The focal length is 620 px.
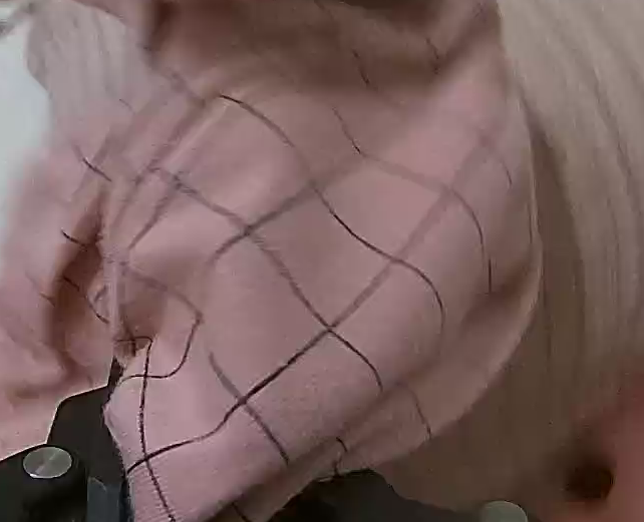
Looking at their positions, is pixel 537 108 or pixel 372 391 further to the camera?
pixel 537 108

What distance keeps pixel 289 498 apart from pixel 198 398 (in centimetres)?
1.9

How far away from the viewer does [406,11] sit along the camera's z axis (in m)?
0.101

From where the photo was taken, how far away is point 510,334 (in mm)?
103

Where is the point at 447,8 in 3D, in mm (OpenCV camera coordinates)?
(24, -43, 101)

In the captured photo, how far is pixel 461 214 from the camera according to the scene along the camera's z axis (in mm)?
90

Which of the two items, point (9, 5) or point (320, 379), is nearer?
point (320, 379)

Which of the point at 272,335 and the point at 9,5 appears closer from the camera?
the point at 272,335

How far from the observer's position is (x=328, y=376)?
81mm

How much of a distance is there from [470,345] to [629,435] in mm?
126

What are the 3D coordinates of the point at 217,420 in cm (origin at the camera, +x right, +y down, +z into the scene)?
(-1.3, 2.1, 7.8)

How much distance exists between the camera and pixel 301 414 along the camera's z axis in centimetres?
7.9

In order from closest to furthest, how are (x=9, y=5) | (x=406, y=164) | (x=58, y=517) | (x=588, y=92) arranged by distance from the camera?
(x=58, y=517) < (x=406, y=164) < (x=588, y=92) < (x=9, y=5)

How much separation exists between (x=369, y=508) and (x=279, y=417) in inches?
0.74

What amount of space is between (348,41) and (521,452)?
0.134m

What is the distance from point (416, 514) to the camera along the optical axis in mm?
79

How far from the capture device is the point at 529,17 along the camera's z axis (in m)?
0.169

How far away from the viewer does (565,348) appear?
164 mm

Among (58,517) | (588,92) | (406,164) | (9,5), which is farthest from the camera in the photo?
(9,5)

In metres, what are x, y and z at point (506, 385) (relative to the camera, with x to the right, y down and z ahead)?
(0.051, 0.034, 0.161)

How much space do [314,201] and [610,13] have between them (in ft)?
0.437

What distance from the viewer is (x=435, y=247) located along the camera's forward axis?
88 millimetres
